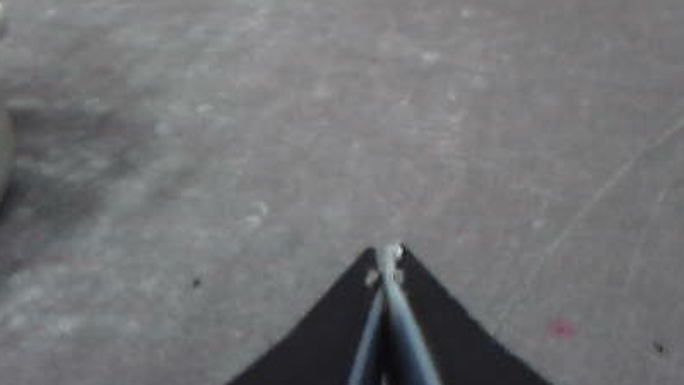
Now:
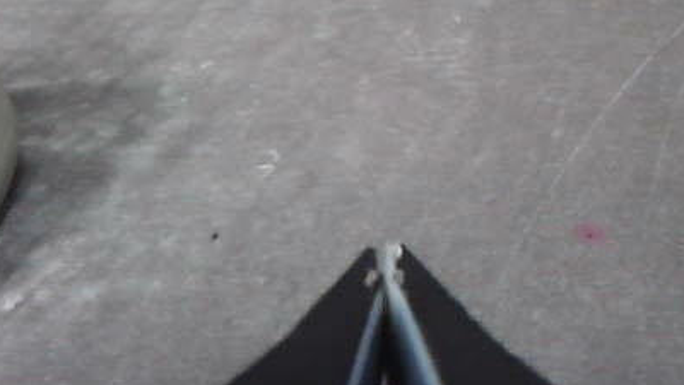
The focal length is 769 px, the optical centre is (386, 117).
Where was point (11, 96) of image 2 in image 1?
[10, 116]
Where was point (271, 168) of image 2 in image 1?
[258, 221]
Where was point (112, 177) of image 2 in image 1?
[99, 209]
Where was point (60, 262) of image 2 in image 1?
[40, 290]
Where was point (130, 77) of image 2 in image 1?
[127, 111]
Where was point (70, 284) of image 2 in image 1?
[48, 314]
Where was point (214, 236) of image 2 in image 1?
[196, 283]
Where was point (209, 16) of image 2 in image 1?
[211, 60]
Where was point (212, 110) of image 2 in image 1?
[206, 155]
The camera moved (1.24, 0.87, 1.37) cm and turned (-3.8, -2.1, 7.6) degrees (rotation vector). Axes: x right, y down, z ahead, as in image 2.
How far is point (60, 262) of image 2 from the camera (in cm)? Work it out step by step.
Same point in image 1: (40, 290)
Lens distortion: small
Corrected for the turn = (40, 290) rotated by (3.8, 2.1, -7.6) degrees = (100, 276)
Disparity in x = 100 - 60 = 40 px
Pixels from centre = 100 - 386 = -286 px
Depth = (focal length × move right - pixels from centre × move ahead) / disparity = (769 × 1.24 - (-286) × 1.37) / 40 = (953.56 - (-391.82)) / 40 = 1345.38 / 40 = 33.6 cm
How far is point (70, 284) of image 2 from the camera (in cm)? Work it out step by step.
Same point in image 1: (48, 314)
Lens distortion: small
Corrected for the turn = (48, 314) rotated by (3.8, 2.1, -7.6) degrees = (111, 298)
Disparity in x = 111 - 70 = 41 px
Pixels from centre = 111 - 386 = -275 px
Depth = (focal length × move right - pixels from centre × move ahead) / disparity = (769 × 1.24 - (-275) × 1.37) / 41 = (953.56 - (-376.75)) / 41 = 1330.31 / 41 = 32.4 cm
